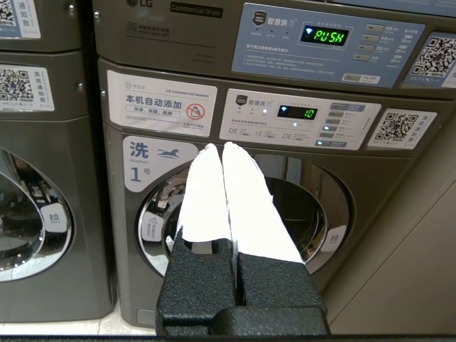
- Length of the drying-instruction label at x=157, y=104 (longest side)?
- about 0.187 metres
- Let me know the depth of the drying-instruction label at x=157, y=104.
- about 0.563 metres
